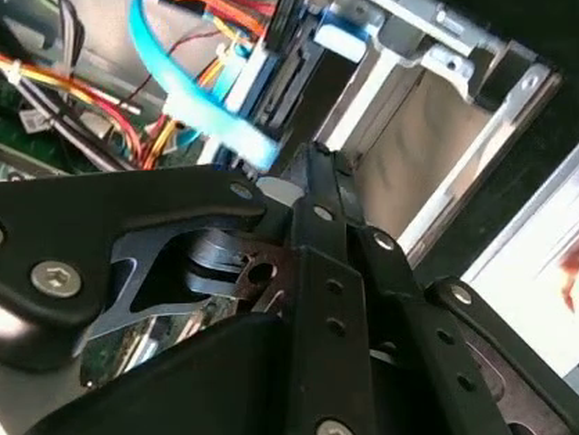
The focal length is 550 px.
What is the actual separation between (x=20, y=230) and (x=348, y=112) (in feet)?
0.451

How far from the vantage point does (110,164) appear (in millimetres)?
286

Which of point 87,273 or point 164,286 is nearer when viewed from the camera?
point 87,273

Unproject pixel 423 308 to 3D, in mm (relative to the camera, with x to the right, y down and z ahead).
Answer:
(25, 17, 102)

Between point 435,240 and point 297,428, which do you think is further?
point 435,240

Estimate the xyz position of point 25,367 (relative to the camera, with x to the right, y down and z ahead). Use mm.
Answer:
(-34, 20, 70)

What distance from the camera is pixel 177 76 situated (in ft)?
0.521

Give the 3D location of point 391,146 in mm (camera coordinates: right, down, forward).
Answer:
(60, -42, 327)

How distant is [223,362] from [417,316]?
0.038m

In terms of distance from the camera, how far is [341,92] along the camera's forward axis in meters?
0.192

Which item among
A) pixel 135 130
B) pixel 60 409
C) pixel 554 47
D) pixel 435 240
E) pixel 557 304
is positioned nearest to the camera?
pixel 60 409

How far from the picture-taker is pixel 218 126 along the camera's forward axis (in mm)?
155

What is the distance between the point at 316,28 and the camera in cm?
17.8

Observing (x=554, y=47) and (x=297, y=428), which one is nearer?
(x=297, y=428)

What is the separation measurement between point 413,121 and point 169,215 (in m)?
0.237

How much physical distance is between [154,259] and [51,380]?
3.3 centimetres

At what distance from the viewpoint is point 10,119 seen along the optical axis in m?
0.334

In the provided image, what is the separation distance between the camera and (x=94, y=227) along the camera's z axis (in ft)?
0.279

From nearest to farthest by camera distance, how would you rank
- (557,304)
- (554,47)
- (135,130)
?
(554,47)
(135,130)
(557,304)

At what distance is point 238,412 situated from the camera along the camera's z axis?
71 mm

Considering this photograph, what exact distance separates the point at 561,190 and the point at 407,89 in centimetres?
13.8

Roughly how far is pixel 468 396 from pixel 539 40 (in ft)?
0.393

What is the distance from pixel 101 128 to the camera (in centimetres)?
30.2
